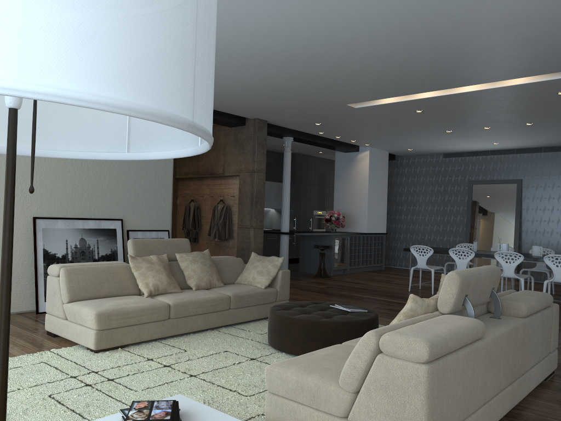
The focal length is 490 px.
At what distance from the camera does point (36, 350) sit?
424 cm

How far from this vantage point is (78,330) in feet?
14.2

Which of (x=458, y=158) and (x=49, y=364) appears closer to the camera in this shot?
(x=49, y=364)

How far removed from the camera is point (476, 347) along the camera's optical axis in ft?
8.59

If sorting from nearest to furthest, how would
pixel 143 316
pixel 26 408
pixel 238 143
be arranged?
pixel 26 408 < pixel 143 316 < pixel 238 143

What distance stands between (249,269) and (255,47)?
102 inches

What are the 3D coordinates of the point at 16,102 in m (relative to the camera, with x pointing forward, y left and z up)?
(0.84, 0.46, 0.19)

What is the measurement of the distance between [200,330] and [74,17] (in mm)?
4788

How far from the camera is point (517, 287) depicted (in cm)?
970

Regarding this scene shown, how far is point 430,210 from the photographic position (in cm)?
1246

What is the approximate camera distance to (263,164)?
29.0 feet

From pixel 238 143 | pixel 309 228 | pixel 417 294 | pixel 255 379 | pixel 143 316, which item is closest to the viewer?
pixel 255 379

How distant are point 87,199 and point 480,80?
17.1ft

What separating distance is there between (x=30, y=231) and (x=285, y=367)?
4.35 m

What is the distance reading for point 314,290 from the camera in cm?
838

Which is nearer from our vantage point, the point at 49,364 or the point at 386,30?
the point at 49,364

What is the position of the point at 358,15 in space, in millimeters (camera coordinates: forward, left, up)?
(4195, -674, 1682)

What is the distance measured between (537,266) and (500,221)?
7.58 ft

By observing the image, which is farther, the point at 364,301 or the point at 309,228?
the point at 309,228

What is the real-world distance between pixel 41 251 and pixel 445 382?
5088mm

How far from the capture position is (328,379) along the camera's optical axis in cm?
258

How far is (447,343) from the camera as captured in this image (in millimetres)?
2319

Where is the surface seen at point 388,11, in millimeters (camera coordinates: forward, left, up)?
(4099, -908, 1675)
